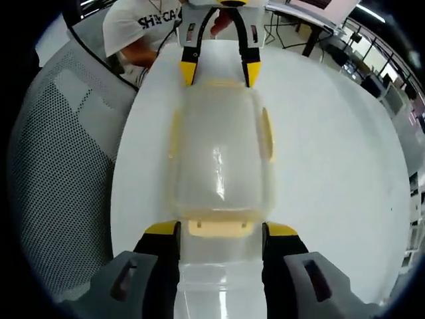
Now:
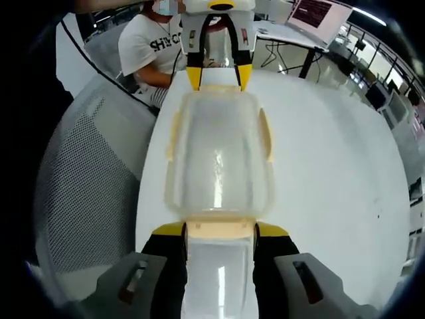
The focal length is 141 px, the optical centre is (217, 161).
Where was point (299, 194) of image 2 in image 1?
[328, 183]
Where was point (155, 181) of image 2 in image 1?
[133, 173]
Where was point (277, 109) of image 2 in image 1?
[289, 82]
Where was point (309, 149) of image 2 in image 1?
[330, 129]
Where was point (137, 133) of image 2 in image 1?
[112, 109]
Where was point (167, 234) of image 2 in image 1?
on the gripper
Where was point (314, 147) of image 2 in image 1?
[334, 128]
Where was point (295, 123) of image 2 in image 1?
[311, 99]
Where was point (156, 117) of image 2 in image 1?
[138, 90]
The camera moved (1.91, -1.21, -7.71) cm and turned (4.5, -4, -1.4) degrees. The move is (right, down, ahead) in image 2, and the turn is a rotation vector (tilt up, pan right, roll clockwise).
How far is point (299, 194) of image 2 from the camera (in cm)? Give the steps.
Match in image 1: (328, 183)
Lens distortion: too large to triangulate
Depth: about 21.5 cm
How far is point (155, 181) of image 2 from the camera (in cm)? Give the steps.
Match in image 1: (133, 173)
Lens distortion: too large to triangulate
Depth: about 22.9 cm
